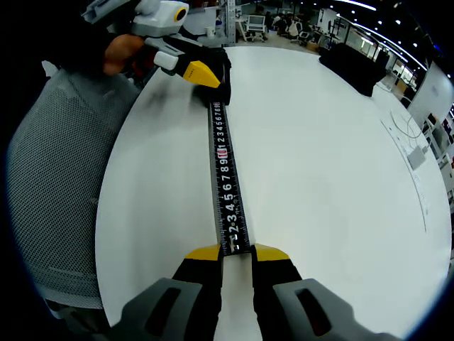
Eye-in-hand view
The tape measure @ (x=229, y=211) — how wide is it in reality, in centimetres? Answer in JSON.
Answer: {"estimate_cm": 2.5}
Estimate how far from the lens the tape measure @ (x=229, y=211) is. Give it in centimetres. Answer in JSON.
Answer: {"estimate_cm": 13.1}
